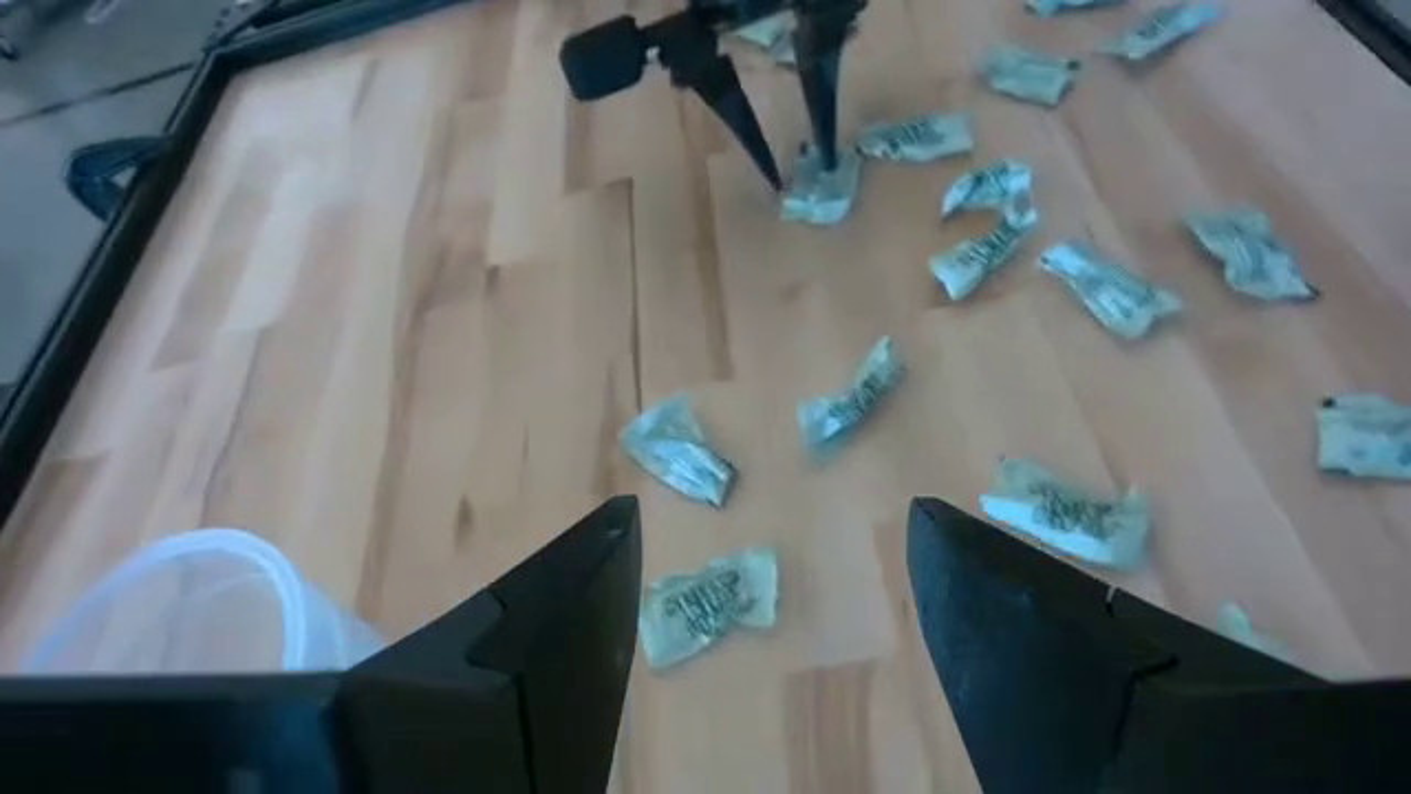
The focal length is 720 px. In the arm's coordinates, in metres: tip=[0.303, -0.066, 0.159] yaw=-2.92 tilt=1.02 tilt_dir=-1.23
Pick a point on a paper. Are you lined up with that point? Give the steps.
Paper: at (702, 603)
Spot straight below the gripper: (838, 750)
Offset right in the image ≈ -0.044 m
Offset up in the image ≈ 0.051 m
Image right, in the arm's axes = (cos(yaw), sin(yaw)) = (cos(-2.92), sin(-2.92)) = (-0.976, -0.220)
Image up, in the arm's axes = (-sin(yaw), cos(yaw)) = (0.220, -0.976)
Move = offset right · image right + offset up · image up = -0.044 · (-0.976, -0.220) + 0.051 · (0.220, -0.976) = (0.054, -0.040) m
Target = tip + move = (0.303, -0.066) + (0.054, -0.040) = (0.357, -0.106) m
Distance to move = √(0.054² + (-0.040)²) = 0.067 m
Lined up (within 0.02 m)? 0.067 ≥ 0.02, so no
